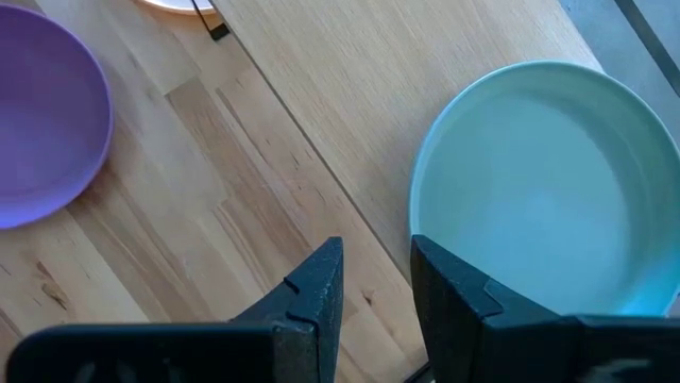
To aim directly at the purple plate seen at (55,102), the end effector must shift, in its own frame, up.
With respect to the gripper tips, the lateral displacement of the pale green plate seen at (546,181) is 12.0 centimeters to the right.
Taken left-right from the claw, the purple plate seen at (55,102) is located 28.4 centimeters to the left.
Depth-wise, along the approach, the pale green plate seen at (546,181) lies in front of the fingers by 11.7 centimeters.
